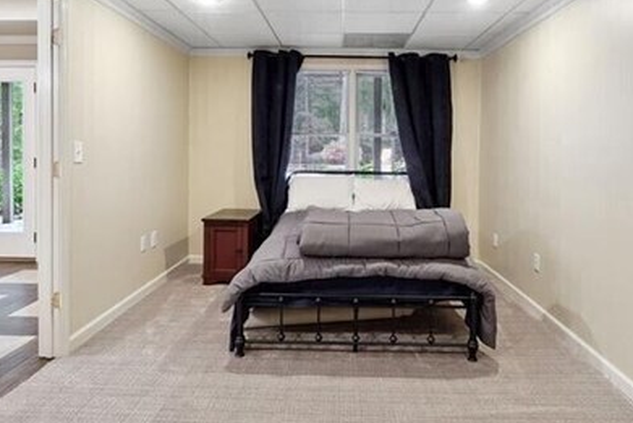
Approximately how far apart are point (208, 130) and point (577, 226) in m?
3.56

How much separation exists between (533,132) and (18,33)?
4.82 meters

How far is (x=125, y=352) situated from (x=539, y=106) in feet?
10.5

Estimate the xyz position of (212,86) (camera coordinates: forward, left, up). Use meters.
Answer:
(4.69, 1.07, 1.32)

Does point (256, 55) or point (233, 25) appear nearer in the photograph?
point (233, 25)

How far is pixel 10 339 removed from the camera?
312 centimetres

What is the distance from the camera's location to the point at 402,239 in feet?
8.94

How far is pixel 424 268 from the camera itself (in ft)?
8.79

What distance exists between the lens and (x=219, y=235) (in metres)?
4.20

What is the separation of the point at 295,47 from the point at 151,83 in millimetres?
1458

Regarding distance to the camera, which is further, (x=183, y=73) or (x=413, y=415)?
(x=183, y=73)

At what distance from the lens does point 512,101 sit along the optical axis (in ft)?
12.0

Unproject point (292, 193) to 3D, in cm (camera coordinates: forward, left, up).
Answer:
(446, 23, 19)

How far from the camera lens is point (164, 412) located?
89.7 inches

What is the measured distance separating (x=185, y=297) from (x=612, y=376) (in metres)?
3.00

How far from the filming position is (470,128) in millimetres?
4532

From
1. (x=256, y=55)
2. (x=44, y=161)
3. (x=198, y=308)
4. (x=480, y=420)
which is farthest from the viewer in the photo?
(x=256, y=55)

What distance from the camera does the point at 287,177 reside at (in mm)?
4679

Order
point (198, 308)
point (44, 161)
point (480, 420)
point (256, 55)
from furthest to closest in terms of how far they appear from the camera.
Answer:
point (256, 55) → point (198, 308) → point (44, 161) → point (480, 420)

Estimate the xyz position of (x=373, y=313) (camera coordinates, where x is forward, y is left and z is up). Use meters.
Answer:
(3.08, -0.39, -0.66)

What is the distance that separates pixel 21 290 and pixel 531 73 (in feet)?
14.9

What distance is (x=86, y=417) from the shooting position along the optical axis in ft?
7.41

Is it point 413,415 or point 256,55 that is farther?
point 256,55
